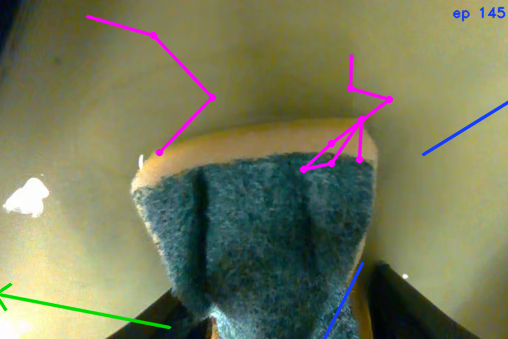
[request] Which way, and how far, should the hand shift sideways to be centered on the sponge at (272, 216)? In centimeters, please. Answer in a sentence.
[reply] It's 0.3 cm to the left.
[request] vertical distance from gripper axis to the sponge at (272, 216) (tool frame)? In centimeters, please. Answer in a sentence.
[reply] That's 3.3 cm up, gripper frame.
